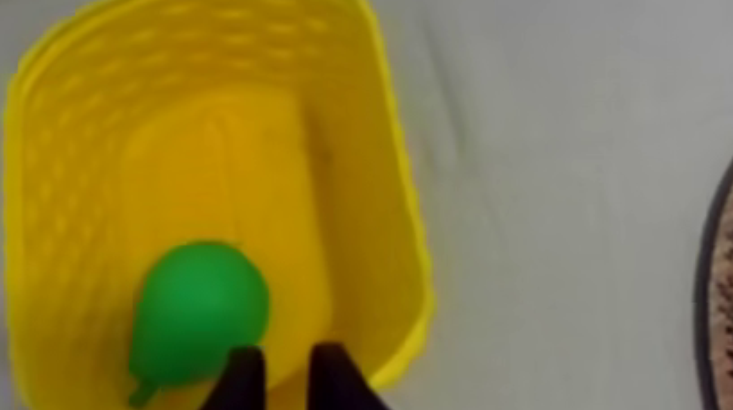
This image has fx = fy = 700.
> The pear @ (199, 312): how much farther than the yellow basket @ (391, 135) (centimeters)?
4.7 cm
> I'd like the distance from the camera to pixel (301, 6). (Unit: centimeters)
32.8 cm
> What's the spatial distance between the pear @ (199, 312) and the yellow basket @ (391, 135) (centimeters)?
13.6 cm
> How far does pixel (552, 194) lie from the point of view of this shot (centimeters)?
40.4 cm
> Guess how far pixel (628, 17) is from the lens. (Unit: centimeters)
43.4 cm
